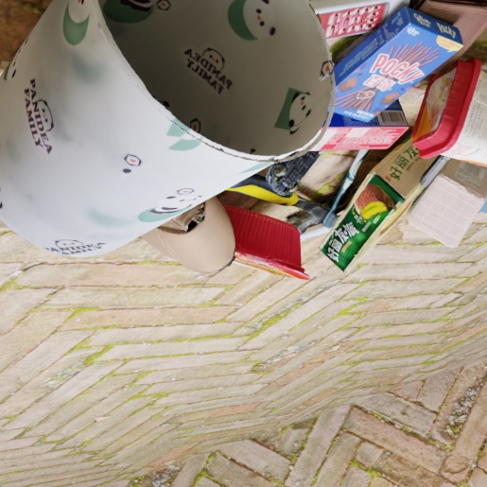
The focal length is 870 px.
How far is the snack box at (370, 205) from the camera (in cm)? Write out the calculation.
Edge pixels: (417, 152), (329, 259)
Actual size across the view ≈ 19.8 cm
Size in pixels = √((417 - 329)² + (259 - 152)²) = 139 px
Depth = focal length × actual size / size in pixels = 870 × 19.8 / 139 = 123.9 cm
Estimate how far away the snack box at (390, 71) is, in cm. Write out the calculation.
Edge pixels: (333, 112), (447, 22)
Actual size across the view ≈ 15.7 cm
Size in pixels = √((447 - 333)² + (112 - 22)²) = 145 px
Depth = focal length × actual size / size in pixels = 870 × 15.7 / 145 = 94.2 cm
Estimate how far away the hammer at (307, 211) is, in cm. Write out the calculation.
Edge pixels: (230, 189), (350, 186)
Actual size across the view ≈ 16.1 cm
Size in pixels = √((350 - 230)² + (189 - 186)²) = 120 px
Depth = focal length × actual size / size in pixels = 870 × 16.1 / 120 = 116.7 cm
